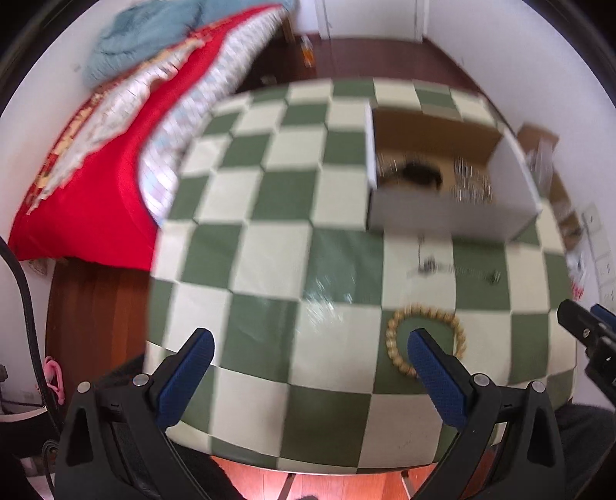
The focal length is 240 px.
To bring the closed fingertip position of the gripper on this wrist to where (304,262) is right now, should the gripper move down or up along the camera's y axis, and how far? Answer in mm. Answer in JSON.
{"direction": "up", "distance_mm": 33}

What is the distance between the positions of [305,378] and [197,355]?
5.42 inches

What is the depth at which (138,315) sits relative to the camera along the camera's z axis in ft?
2.452

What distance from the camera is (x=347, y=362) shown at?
7.84 inches

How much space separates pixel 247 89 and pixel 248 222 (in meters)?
1.393

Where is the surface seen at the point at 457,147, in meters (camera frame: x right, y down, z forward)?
(0.188, -0.145, 0.231)

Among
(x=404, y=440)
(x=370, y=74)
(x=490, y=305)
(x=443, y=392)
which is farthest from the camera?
(x=370, y=74)

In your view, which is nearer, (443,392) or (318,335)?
(443,392)

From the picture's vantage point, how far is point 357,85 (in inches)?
13.29

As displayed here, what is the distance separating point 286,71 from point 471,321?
167.7cm

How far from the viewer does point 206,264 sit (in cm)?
25.4

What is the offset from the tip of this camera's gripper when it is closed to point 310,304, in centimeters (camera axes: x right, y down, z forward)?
(0.1, 0.6, 9.2)

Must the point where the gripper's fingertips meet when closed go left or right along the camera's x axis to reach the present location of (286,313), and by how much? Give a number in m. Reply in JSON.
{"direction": "left", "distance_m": 0.022}

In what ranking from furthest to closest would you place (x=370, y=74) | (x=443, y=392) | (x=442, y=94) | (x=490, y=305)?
(x=370, y=74) > (x=442, y=94) > (x=490, y=305) > (x=443, y=392)

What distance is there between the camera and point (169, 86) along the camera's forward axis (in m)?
0.404

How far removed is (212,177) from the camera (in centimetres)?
30.1

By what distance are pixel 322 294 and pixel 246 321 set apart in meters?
0.080

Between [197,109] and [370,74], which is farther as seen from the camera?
[370,74]

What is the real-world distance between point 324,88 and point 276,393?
0.465 metres

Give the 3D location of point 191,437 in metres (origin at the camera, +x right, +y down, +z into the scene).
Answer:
(-0.132, 0.197, 0.185)

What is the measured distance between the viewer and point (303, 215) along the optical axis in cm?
25.6

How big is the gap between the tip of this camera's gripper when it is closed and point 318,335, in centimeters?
8.8

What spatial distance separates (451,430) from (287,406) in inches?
6.62

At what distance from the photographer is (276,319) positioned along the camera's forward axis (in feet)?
0.728

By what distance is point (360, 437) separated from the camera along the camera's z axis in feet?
0.561

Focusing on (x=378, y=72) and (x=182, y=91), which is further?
(x=378, y=72)

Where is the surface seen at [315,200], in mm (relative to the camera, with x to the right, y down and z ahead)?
(7, -68, 261)
